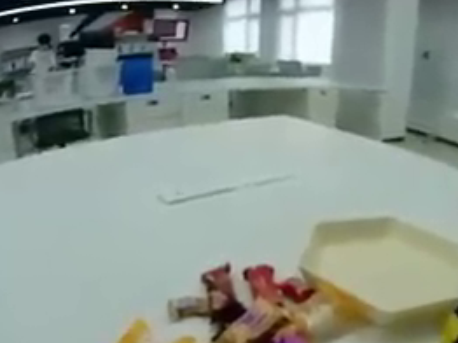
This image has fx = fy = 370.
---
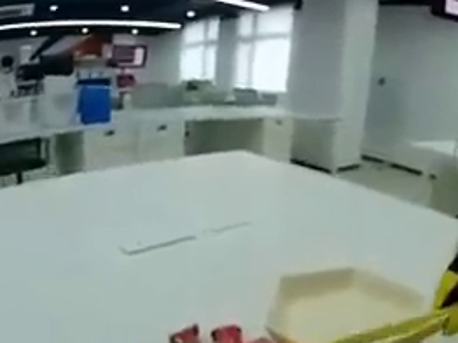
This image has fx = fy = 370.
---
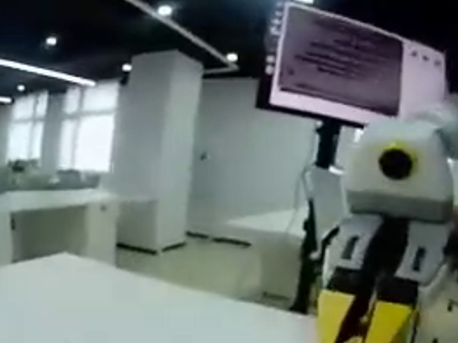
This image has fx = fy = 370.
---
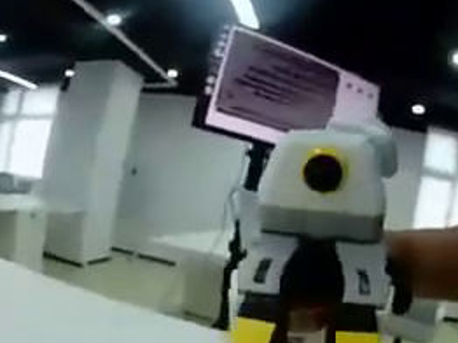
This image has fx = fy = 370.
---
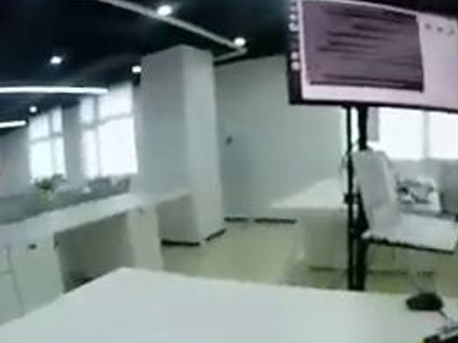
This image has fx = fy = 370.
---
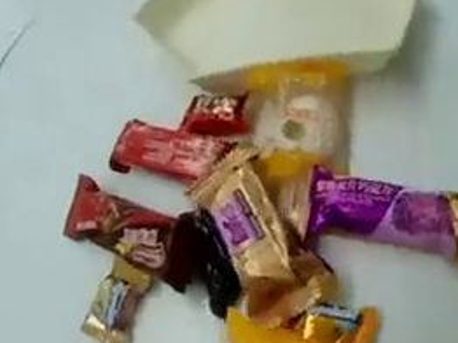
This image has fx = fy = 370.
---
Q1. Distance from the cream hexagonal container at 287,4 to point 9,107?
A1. That's roughly 27.4 cm.

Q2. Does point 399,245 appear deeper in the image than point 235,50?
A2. no

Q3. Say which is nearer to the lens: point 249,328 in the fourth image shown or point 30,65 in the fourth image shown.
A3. Closer: point 249,328 in the fourth image shown

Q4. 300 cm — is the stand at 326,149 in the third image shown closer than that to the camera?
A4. yes

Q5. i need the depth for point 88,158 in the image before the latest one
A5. Depth: 619.8 cm.

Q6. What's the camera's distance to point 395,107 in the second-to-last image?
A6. Maybe 99.0 cm.

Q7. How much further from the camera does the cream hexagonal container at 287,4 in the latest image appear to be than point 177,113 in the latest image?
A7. Roughly 3.8 cm farther from the camera.

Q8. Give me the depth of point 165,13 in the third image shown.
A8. 352.6 cm.

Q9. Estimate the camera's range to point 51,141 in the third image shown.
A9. Close to 608.7 cm.

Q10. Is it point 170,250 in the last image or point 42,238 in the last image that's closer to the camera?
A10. Point 170,250 in the last image is nearer the lens.

